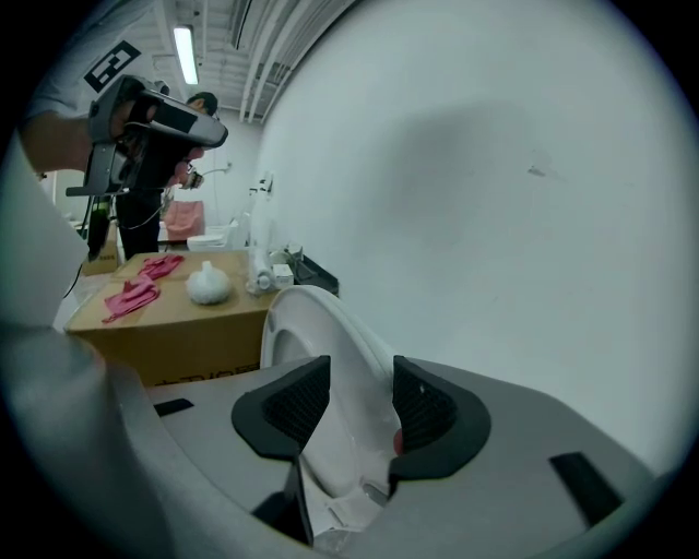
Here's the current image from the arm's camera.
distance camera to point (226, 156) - 2147 mm
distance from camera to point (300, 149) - 757 mm
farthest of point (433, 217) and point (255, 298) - point (255, 298)
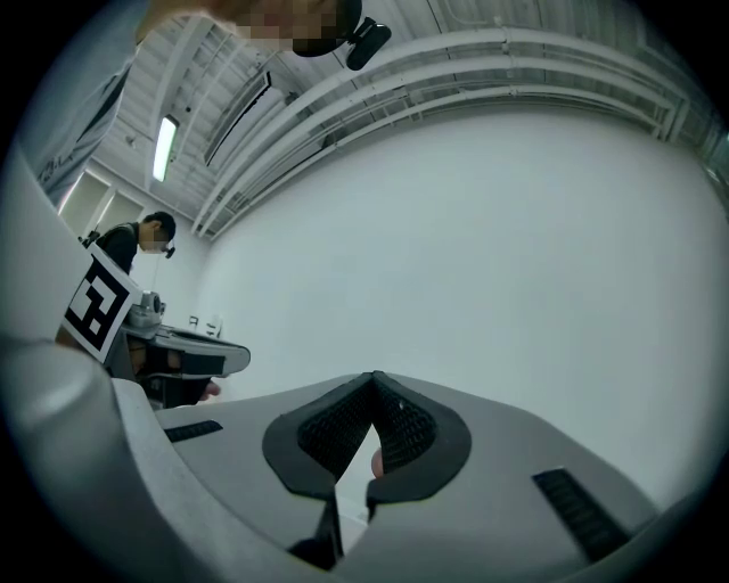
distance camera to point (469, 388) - 323 mm
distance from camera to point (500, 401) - 279 mm
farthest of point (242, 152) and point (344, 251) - point (242, 152)
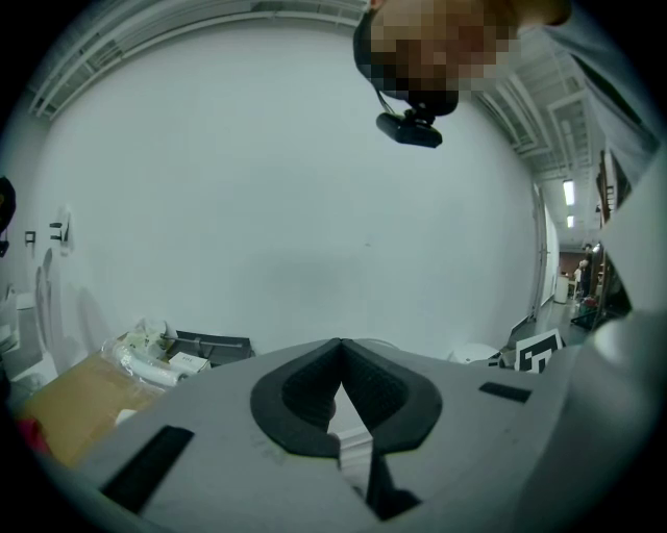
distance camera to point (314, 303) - 505 mm
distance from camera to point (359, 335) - 547 mm
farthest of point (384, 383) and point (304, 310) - point (304, 310)
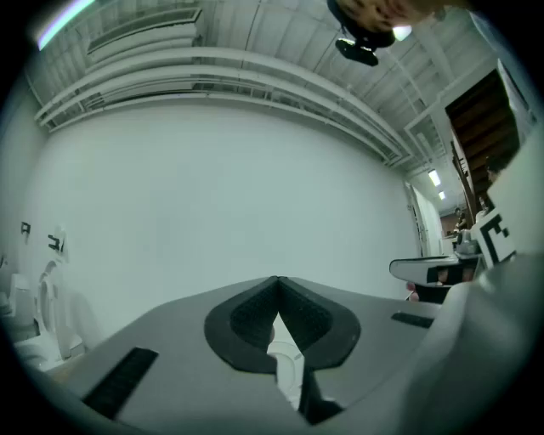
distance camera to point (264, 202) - 798 mm
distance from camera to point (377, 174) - 1377 mm
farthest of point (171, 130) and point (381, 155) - point (381, 155)
